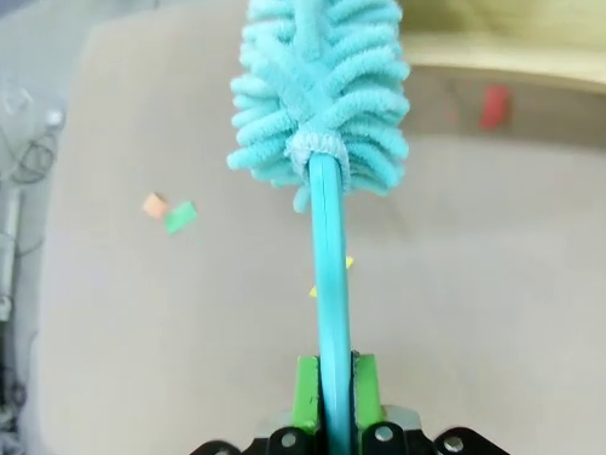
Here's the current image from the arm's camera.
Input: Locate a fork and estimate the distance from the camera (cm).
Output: Fork not visible
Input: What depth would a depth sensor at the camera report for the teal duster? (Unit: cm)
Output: 14
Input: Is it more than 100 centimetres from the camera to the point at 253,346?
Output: No
